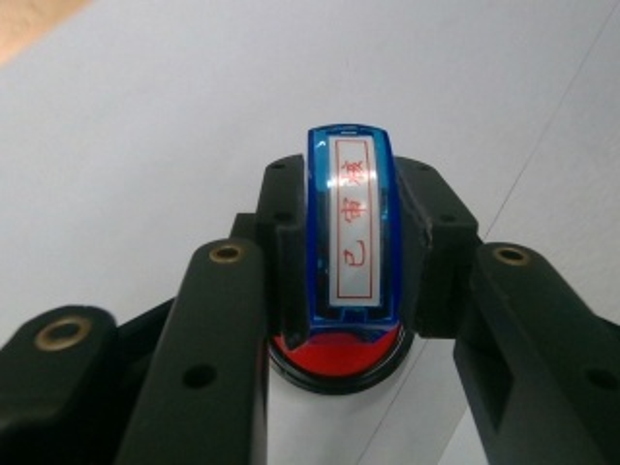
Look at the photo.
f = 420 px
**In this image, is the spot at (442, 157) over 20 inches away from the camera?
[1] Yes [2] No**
[2] No

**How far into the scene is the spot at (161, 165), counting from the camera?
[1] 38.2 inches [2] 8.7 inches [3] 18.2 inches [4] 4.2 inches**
[2] 8.7 inches

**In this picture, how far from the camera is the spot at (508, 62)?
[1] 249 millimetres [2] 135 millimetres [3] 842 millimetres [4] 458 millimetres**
[1] 249 millimetres

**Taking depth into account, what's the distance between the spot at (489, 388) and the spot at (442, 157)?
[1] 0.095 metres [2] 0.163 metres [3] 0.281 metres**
[2] 0.163 metres

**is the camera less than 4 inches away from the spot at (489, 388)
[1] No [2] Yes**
[2] Yes

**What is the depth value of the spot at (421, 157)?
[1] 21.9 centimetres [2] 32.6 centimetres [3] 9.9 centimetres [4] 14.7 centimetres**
[1] 21.9 centimetres

